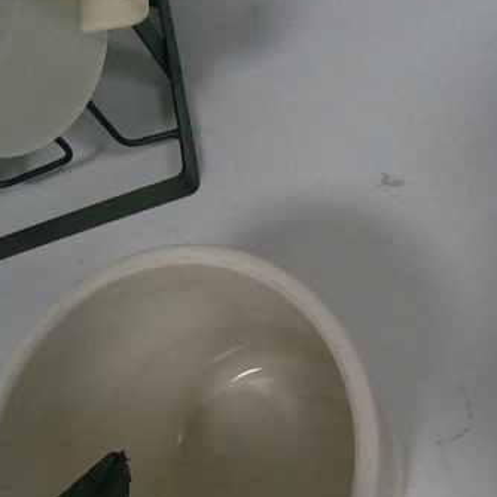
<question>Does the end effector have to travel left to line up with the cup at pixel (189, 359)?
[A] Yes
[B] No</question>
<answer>[A] Yes</answer>
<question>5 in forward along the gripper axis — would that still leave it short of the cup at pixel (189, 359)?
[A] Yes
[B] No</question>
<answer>[B] No</answer>
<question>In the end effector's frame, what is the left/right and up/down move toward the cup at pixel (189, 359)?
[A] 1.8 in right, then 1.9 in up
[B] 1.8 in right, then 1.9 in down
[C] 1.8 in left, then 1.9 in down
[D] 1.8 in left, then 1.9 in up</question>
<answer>[C] 1.8 in left, then 1.9 in down</answer>
